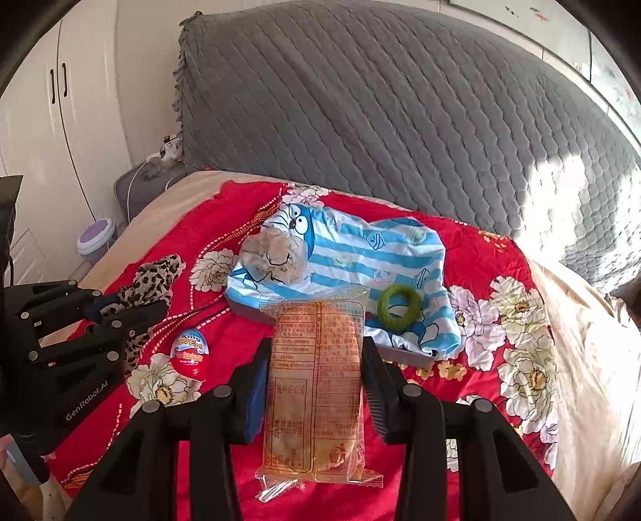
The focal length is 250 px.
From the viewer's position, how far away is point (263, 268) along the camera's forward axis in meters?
0.356

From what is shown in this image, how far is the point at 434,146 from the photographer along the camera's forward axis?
49.4 cm

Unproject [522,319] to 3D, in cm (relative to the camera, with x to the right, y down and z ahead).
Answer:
(36.0, 7.1, 32.0)

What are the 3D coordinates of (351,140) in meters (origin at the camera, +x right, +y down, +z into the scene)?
(0.085, -0.350, 0.551)

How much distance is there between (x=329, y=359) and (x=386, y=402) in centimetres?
3.1

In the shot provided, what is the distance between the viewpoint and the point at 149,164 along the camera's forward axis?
31.83 inches

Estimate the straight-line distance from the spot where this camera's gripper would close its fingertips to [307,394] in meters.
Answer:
0.044

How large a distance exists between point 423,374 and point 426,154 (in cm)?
50.8

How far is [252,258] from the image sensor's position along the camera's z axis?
35.3cm

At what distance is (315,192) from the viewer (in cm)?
56.4

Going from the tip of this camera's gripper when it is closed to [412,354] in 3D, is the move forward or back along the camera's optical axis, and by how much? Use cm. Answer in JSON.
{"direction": "forward", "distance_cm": 14.8}

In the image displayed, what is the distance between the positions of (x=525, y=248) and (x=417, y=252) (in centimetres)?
47.4

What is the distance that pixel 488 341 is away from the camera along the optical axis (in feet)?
1.000

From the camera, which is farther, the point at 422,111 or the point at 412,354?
the point at 422,111

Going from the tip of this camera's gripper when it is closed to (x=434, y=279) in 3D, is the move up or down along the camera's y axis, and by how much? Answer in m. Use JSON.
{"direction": "up", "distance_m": 0.035}

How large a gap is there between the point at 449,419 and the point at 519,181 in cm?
70.0

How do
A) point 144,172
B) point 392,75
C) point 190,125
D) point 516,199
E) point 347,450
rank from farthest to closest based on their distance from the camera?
point 144,172 > point 190,125 > point 516,199 > point 392,75 > point 347,450

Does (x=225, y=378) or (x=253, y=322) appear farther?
(x=253, y=322)

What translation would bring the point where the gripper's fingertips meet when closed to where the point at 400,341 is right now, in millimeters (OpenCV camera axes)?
(99, 40, 155)

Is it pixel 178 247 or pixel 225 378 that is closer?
pixel 225 378

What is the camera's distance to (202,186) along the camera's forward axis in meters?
0.609

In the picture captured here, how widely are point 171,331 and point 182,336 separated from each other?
4.9 centimetres

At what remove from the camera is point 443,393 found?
260 millimetres

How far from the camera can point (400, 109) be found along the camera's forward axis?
46.6cm

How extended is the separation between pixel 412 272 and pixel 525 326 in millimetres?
238

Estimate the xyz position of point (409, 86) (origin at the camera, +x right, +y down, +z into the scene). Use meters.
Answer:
(0.217, -0.458, 0.421)

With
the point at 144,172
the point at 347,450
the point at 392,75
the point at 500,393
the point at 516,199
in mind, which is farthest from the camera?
the point at 144,172
